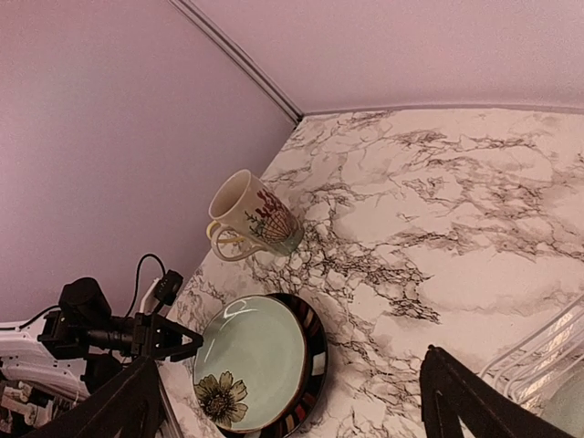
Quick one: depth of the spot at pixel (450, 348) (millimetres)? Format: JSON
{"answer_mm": 266}
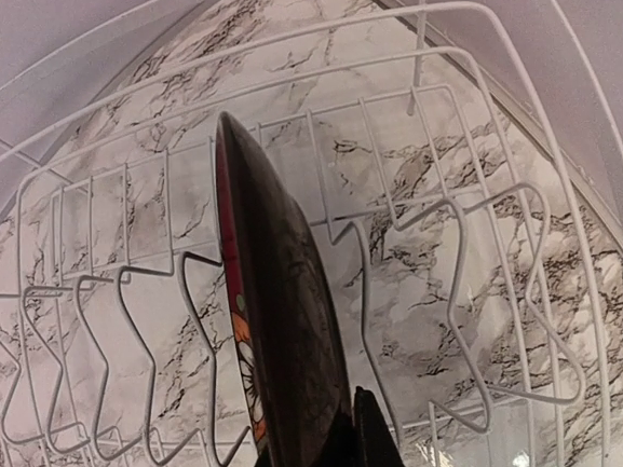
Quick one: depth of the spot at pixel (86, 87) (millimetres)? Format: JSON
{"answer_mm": 251}
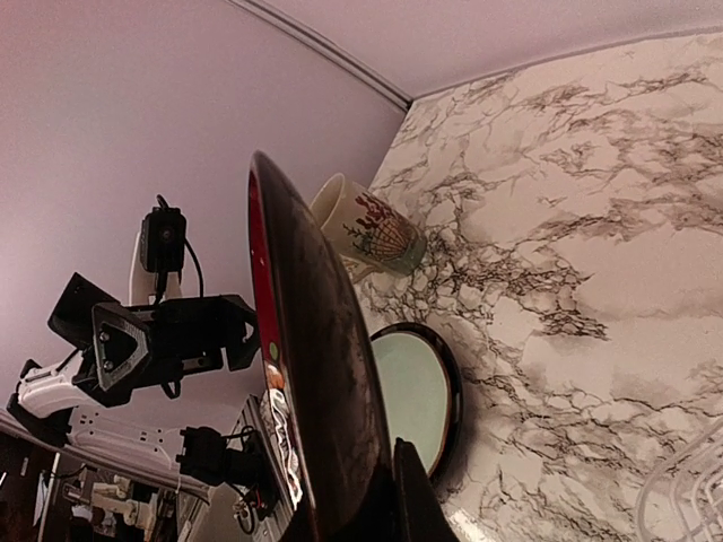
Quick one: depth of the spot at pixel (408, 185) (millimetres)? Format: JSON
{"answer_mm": 608}
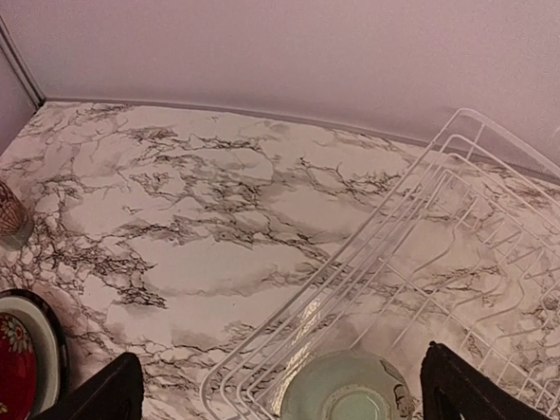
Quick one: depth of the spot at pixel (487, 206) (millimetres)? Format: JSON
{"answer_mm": 390}
